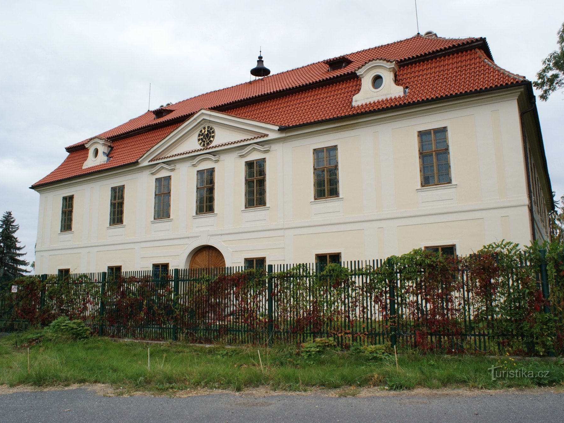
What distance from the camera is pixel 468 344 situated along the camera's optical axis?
26.5 ft

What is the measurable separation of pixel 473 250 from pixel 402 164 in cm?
319

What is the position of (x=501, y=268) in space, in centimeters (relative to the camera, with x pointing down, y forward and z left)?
(99, 802, -379)

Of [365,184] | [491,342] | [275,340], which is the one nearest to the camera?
[491,342]

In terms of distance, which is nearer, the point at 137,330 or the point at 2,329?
the point at 137,330

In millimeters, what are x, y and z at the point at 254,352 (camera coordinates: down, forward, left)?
(2773, 9273, 551)

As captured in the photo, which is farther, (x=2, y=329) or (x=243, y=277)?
(x=2, y=329)

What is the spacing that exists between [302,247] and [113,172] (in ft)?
31.1

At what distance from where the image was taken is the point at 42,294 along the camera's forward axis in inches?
558

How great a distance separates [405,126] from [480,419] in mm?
10233

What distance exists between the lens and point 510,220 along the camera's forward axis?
12030mm

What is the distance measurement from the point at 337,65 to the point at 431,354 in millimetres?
12467

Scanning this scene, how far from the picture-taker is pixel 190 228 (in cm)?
1732

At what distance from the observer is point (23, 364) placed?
886 cm

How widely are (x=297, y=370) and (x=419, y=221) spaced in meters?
7.13

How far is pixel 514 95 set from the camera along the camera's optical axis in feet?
40.8

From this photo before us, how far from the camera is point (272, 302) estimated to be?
10.0m

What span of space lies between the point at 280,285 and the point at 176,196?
9.10 m

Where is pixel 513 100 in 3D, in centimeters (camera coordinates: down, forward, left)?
(-300, 1249, -625)

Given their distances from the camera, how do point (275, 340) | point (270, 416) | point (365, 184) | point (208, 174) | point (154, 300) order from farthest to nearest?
point (208, 174) → point (365, 184) → point (154, 300) → point (275, 340) → point (270, 416)

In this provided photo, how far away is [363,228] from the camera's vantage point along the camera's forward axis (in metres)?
14.0

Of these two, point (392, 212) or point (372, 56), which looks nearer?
point (392, 212)

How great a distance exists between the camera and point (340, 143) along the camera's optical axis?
1488 centimetres
